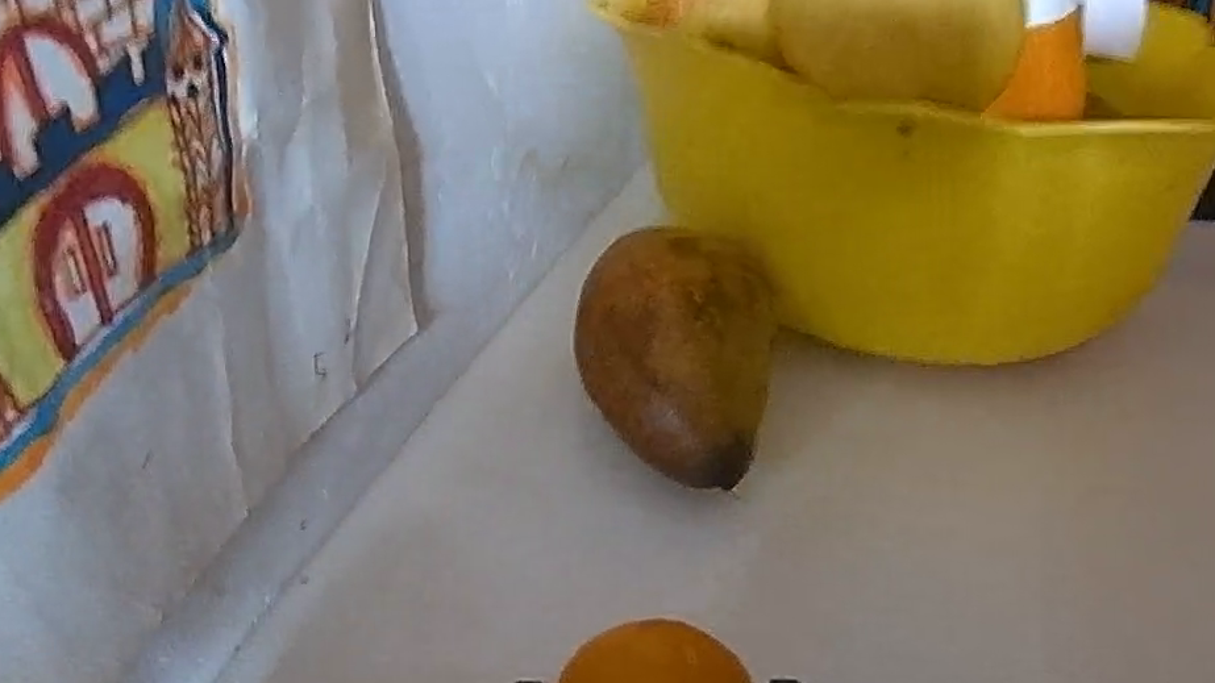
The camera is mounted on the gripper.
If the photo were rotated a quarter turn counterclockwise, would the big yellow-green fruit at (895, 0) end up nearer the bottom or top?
Top
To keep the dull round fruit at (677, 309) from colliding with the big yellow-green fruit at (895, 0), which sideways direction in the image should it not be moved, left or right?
Right
